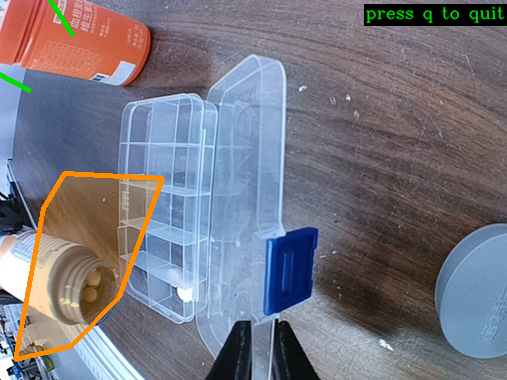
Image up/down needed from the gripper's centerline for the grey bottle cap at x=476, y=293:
up
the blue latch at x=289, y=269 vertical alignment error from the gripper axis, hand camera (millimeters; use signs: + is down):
-34
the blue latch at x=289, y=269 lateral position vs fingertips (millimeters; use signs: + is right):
8
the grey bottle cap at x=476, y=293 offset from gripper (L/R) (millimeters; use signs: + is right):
74
